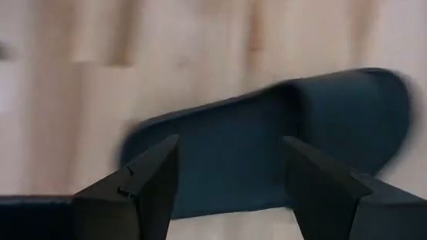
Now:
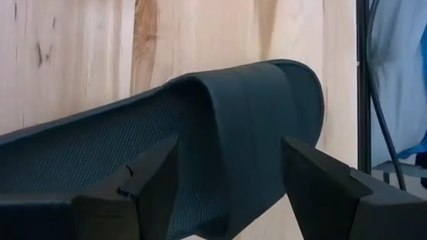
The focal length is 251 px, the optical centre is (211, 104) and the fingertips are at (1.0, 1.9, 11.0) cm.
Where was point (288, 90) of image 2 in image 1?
[378, 97]
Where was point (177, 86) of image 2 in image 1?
[275, 90]
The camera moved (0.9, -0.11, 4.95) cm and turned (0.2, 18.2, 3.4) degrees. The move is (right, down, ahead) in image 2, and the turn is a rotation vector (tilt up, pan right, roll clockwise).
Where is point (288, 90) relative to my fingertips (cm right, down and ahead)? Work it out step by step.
Match in image 1: (378, 97)
Lens distortion: small
Without the rotation = (378, 97) rotated by (-0.2, -18.2, -3.4) degrees = (280, 92)
Disparity in x = 280 − 288 = -8 px, too small to triangulate
Estimated depth ≈ 19.5 cm
Right of the camera = (x − centre x) × depth ÷ focal length = (288 − 211) × 19.5 ÷ 251 = 6.0 cm
Down from the camera = (y − centre y) × depth ÷ focal length = (90 − 104) × 19.5 ÷ 251 = -1.1 cm
From the fingertips = (right, down, depth) − fingertips = (6.0, -1.1, 19.5) − (1.0, 1.9, 11.0) = (5.0, -3.0, 8.5) cm
Between the fingers? no
